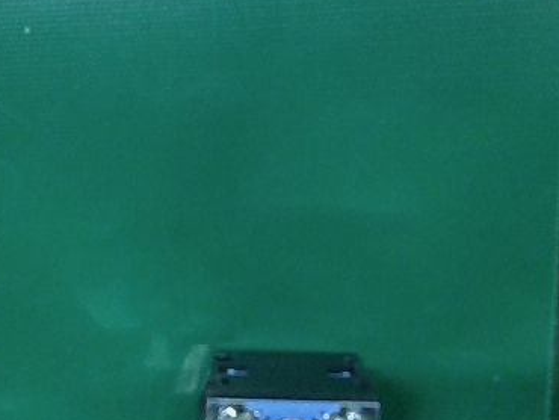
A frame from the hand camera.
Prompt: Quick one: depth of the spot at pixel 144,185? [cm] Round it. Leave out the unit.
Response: 15

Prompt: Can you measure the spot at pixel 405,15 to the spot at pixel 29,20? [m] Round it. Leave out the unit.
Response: 0.08

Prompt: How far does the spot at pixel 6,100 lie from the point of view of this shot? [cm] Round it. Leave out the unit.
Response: 14

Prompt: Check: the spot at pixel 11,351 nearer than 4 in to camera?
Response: No

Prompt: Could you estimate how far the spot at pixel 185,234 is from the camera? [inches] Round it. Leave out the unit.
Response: 6

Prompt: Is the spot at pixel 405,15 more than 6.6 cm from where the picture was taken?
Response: Yes

